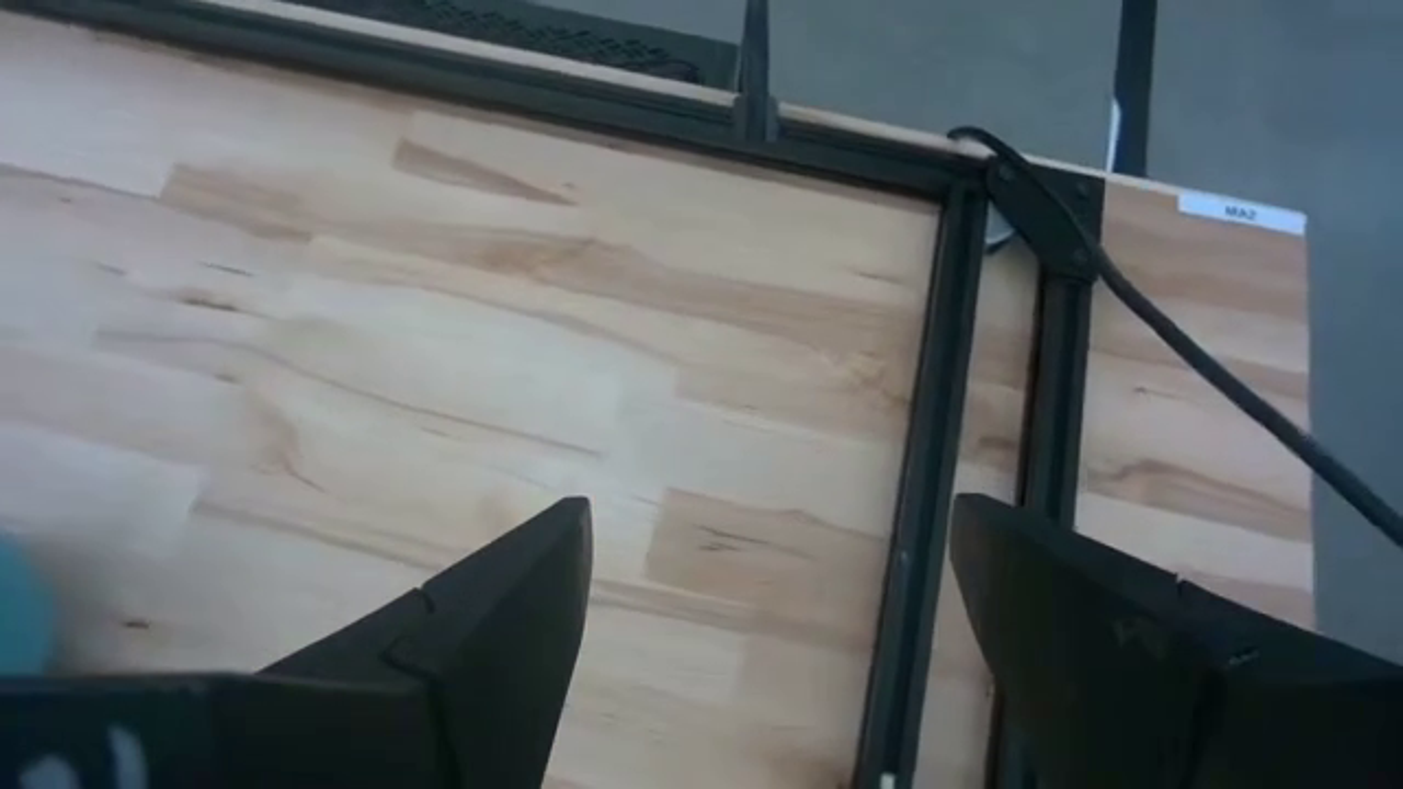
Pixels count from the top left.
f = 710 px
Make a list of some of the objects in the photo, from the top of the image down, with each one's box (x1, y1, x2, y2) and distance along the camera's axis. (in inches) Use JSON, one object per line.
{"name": "black metal frame", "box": [0, 0, 1105, 789], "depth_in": 14.4}
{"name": "black metal frame", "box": [1111, 0, 1157, 178], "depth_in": 58.5}
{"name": "teal round object", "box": [0, 535, 55, 675], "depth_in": 12.1}

